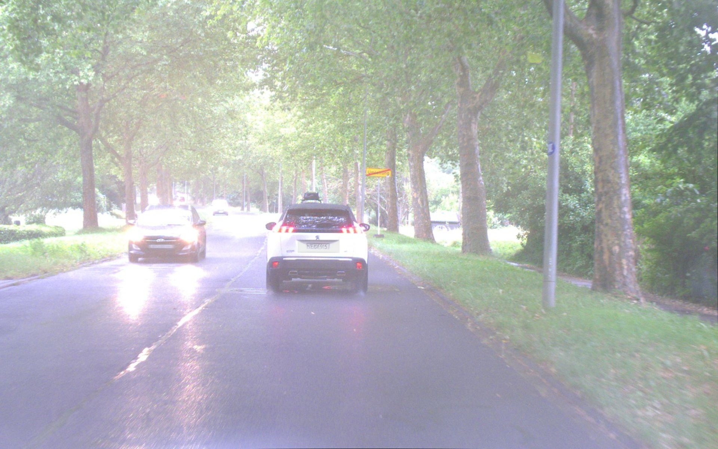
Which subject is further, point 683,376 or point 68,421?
point 683,376

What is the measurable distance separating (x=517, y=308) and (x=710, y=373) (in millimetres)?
5915

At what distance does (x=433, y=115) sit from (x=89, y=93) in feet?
63.2

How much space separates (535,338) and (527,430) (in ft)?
14.9

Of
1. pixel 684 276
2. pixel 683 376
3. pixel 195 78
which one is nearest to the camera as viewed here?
pixel 683 376

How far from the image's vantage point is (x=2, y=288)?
71.7 feet

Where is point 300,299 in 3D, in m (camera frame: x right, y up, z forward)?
(-0.91, -1.28, 20.73)

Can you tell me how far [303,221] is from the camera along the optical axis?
2121 centimetres

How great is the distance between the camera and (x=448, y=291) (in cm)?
2270

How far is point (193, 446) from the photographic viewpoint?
8.09 meters

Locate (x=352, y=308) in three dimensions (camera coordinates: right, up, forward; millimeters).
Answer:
(-57, -1293, 18945)

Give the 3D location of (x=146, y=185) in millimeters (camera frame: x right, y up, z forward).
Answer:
(-11766, 1893, 71550)

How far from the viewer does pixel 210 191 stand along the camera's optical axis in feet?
69.4

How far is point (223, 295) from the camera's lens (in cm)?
2070

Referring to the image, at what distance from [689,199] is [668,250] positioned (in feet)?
12.0

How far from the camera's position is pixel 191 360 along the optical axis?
12393mm

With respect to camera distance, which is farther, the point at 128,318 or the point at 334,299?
the point at 334,299

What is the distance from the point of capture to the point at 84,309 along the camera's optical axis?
59.3 ft

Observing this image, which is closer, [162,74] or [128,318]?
[128,318]

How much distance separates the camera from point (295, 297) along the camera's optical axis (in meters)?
21.1

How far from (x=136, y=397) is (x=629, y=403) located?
3805mm

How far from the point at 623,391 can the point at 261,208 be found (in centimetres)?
1204

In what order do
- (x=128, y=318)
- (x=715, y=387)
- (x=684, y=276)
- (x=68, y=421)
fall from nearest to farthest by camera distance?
(x=68, y=421), (x=715, y=387), (x=128, y=318), (x=684, y=276)
